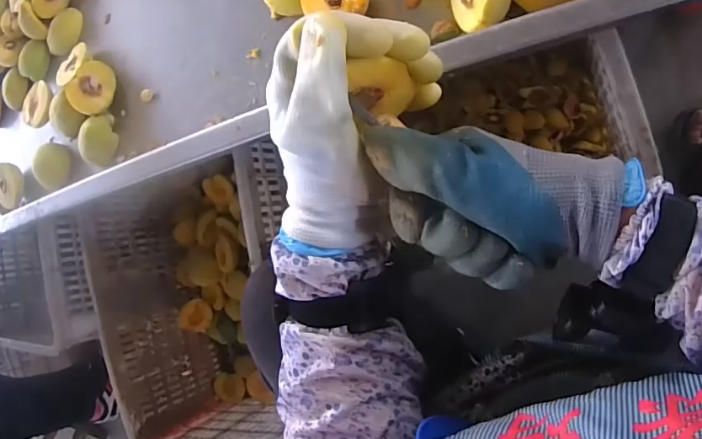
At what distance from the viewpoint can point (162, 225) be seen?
830 millimetres

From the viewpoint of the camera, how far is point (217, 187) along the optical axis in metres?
0.827

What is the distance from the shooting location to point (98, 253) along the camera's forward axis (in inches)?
28.95

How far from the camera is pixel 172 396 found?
0.835 meters

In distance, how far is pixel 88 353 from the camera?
3.461 feet

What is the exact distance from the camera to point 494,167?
0.254 meters

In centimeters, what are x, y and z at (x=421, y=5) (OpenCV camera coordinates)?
(5.5, -17.0, 38.6)

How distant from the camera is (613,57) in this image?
1.420ft

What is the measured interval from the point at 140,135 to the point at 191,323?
1.518ft

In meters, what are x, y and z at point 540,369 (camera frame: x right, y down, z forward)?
(0.136, 0.115, 0.357)

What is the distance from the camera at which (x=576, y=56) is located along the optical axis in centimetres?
62.2

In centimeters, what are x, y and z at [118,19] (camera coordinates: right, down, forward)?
(-27.2, -21.4, 51.6)

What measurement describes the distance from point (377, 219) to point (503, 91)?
15.74 inches

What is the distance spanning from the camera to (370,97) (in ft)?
0.982
